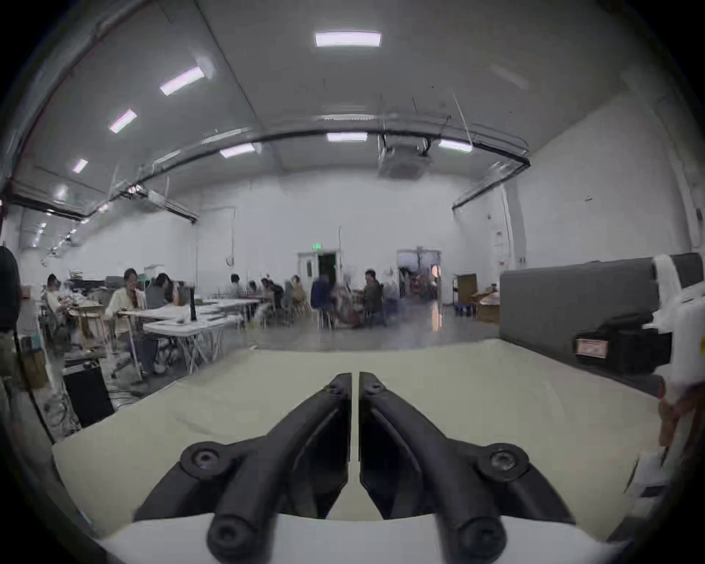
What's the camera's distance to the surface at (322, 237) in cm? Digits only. 709
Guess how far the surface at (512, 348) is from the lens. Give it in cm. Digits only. 105
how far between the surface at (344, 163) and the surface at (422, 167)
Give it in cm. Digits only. 403
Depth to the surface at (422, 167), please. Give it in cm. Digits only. 374
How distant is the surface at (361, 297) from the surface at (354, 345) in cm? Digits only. 142
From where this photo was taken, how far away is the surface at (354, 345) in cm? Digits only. 320
